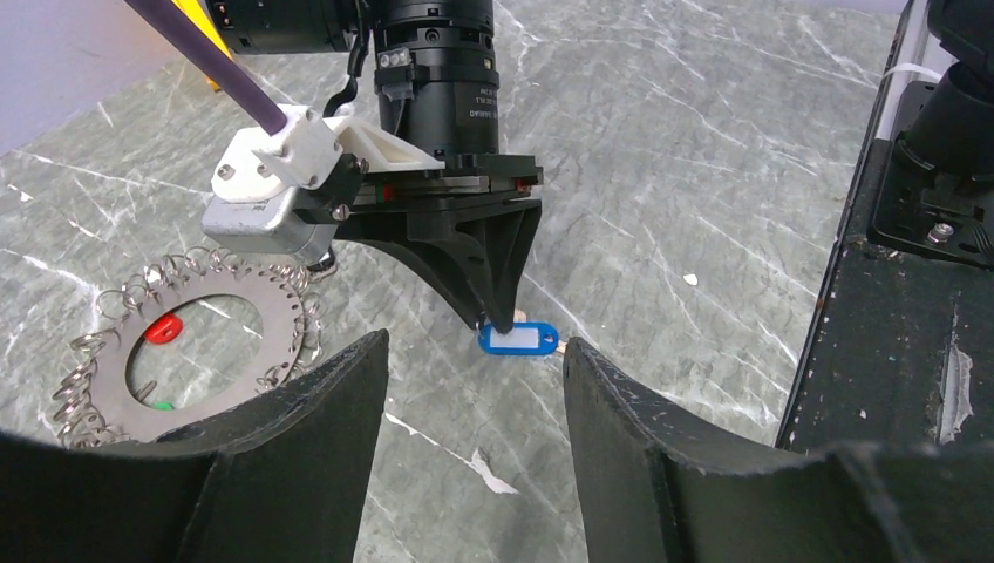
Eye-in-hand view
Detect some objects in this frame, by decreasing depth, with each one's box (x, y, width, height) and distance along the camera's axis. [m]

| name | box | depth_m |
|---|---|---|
| red plastic piece | [144, 313, 39, 32] | 0.341 |
| gray metal ring | [88, 265, 216, 177] | 0.339 |
| gray metal ring | [69, 328, 47, 24] | 0.335 |
| gray metal ring | [60, 358, 36, 29] | 0.318 |

